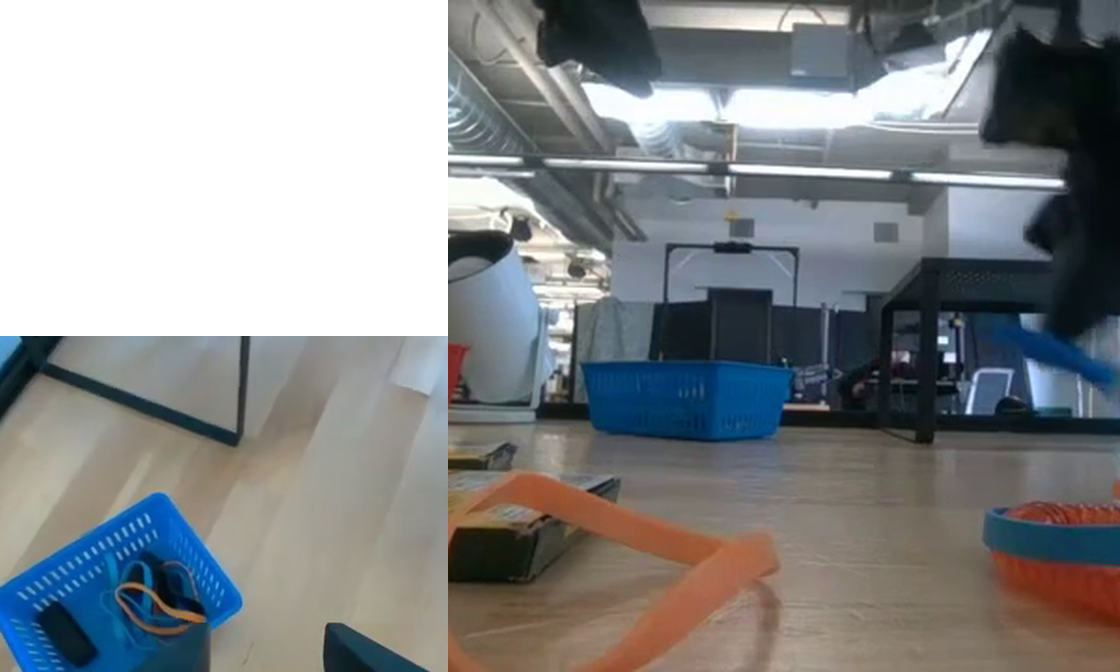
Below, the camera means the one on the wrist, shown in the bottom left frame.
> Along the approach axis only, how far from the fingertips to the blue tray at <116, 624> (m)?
approx. 0.206 metres
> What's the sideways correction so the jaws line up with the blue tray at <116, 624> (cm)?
left 9.6 centimetres
